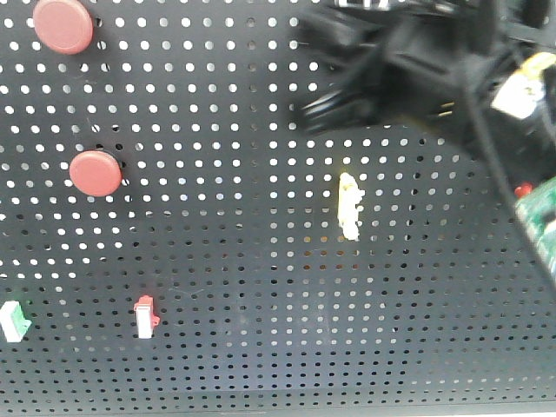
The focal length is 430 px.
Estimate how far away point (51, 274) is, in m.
0.405
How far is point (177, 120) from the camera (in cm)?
34.4
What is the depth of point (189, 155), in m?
0.358
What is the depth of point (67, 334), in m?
0.438
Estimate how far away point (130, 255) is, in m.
0.399
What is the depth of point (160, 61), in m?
0.326
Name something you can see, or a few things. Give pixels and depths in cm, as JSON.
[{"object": "black perforated pegboard panel", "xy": [176, 234], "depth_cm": 39.1}]
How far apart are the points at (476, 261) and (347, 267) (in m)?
0.127
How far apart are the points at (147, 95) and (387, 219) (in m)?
0.233
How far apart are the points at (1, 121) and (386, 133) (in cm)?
31.1
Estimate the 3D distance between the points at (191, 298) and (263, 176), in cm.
14.8
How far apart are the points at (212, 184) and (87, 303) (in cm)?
18.3
